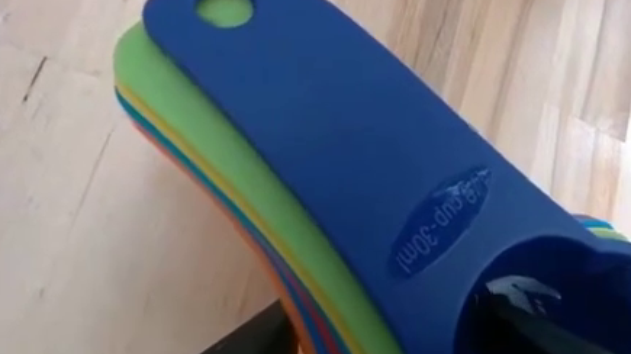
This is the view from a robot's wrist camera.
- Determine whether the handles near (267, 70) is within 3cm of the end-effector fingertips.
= no
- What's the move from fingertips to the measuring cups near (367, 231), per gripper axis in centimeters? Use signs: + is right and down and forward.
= -0.7, -2.9, -2.5
